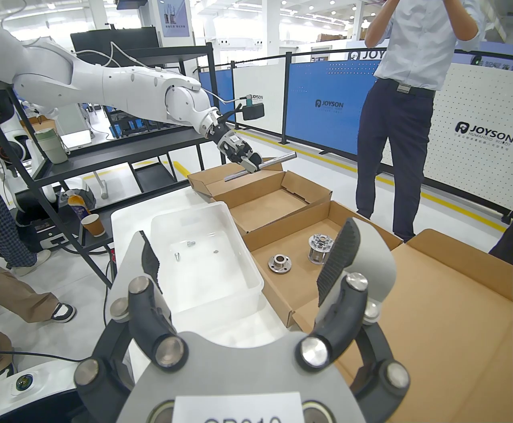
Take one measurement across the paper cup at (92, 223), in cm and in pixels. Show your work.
Actual span ≈ 11.2 cm
Endpoints: (88, 215), (98, 236)
Span in pixels = √((98 - 88)² + (236 - 215)²) = 23 px
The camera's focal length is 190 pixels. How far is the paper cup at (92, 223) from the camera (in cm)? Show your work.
Distance from the camera = focal length · actual span / span in pixels = 190 · 11.2 / 23 = 92.5 cm
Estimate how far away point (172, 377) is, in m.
0.052
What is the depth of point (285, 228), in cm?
54.1
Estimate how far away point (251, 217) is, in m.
0.633
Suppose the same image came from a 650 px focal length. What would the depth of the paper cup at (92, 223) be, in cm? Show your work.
Distance from the camera = focal length · actual span / span in pixels = 650 · 11.2 / 23 = 316.5 cm
